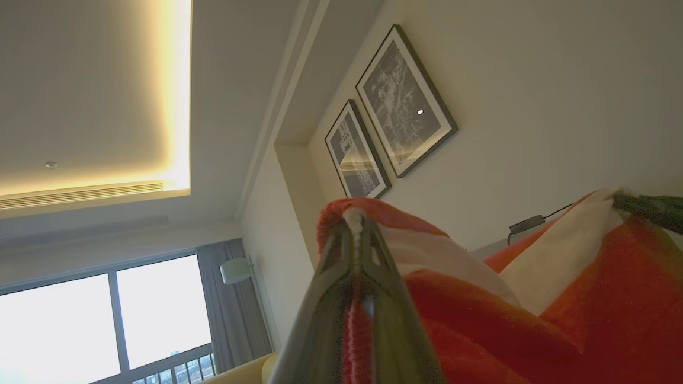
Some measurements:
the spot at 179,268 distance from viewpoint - 10ft
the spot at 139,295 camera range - 10ft
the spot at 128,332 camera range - 9ft
